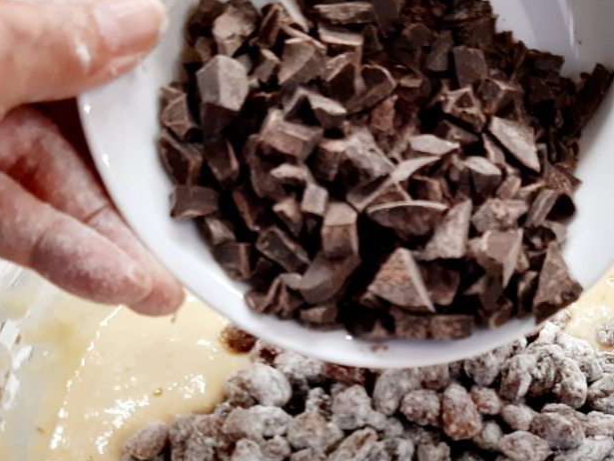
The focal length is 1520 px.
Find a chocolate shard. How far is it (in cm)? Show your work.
Position in the image: (407, 217)
Edge pixels: (366, 215), (439, 217)
Apparent size = √((439 − 366)² + (217 − 215)²) = 73 px
Actual size ≈ 1.5 cm
Depth = focal length × actual size / apparent size = 1520 × 1.5 / 73 = 31.2 cm
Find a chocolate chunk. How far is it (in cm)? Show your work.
Position in the image: (554, 284)
Edge pixels: (549, 317), (560, 248)
Apparent size = √((560 − 549)² + (317 − 248)²) = 70 px
Actual size ≈ 1.5 cm
Depth = focal length × actual size / apparent size = 1520 × 1.5 / 70 = 32.6 cm
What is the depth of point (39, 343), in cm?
39.0
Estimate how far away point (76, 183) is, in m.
0.33
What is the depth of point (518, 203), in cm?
32.0
